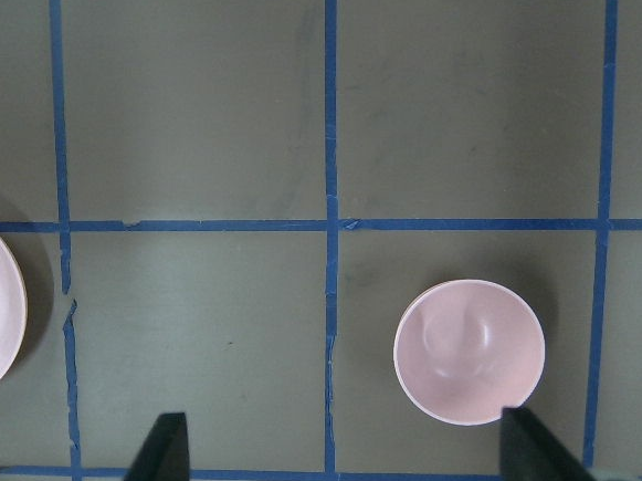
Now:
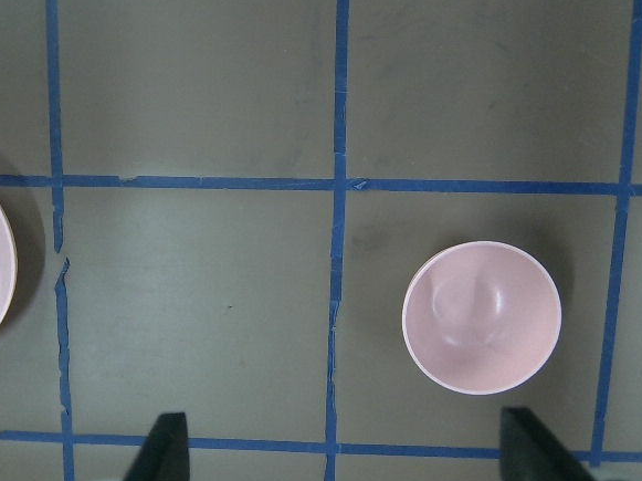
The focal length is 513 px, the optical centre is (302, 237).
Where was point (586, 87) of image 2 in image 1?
[562, 129]
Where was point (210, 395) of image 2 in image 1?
[213, 428]
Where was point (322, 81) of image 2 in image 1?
[313, 128]
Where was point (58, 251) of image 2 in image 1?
[65, 293]
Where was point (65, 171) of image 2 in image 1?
[72, 218]
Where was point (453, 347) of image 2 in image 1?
[444, 378]
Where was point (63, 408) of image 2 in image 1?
[72, 443]
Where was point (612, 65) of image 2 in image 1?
[587, 108]
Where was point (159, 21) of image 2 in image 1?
[159, 76]
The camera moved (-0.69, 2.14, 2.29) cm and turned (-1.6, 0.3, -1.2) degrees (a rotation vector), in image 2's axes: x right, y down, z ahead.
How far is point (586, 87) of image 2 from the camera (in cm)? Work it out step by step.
Same point in image 1: (562, 129)
Lens distortion: small
Corrected for the turn = (562, 129) rotated by (1.6, -0.3, 1.2) degrees = (563, 120)
Shift in y = 120 − 87 = 33 px
Pixels from centre = 120 − 237 = -117 px
Depth = (focal length × move down − pixels from centre × move ahead) ÷ shift = (513 × 2.14 − (-117) × 2.29) ÷ 33 = (1097.82 − (-267.93)) ÷ 33 = 1365.75 ÷ 33 = 41.4 cm
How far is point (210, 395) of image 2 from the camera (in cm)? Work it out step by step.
Same point in image 1: (213, 428)
Lens distortion: small
Corrected for the turn = (213, 428) rotated by (1.6, -0.3, 1.2) degrees = (207, 410)
Shift in y = 410 − 395 = 15 px
Pixels from centre = 410 − 237 = 173 px
Depth = (focal length × move down − pixels from centre × move ahead) ÷ shift = (513 × 2.14 − 173 × 2.29) ÷ 15 = (1097.82 − 396.17) ÷ 15 = 701.65 ÷ 15 = 46.8 cm
